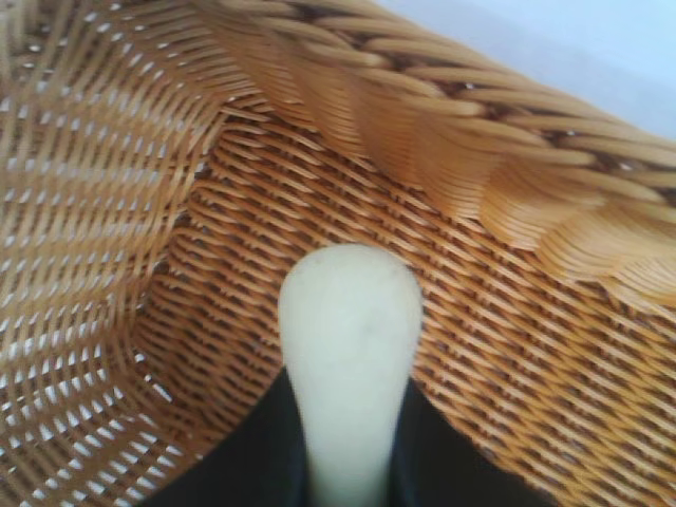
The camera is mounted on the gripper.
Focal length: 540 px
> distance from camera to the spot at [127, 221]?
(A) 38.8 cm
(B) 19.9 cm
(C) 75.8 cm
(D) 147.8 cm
(B) 19.9 cm
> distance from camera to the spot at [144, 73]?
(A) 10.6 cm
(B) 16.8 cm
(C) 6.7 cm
(B) 16.8 cm
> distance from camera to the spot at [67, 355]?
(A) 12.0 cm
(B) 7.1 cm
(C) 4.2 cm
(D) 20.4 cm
(D) 20.4 cm
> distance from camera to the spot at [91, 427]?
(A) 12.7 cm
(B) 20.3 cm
(B) 20.3 cm
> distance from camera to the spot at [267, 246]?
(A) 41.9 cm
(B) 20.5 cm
(B) 20.5 cm
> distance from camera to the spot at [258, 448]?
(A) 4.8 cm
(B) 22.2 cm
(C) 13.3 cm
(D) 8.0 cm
(D) 8.0 cm
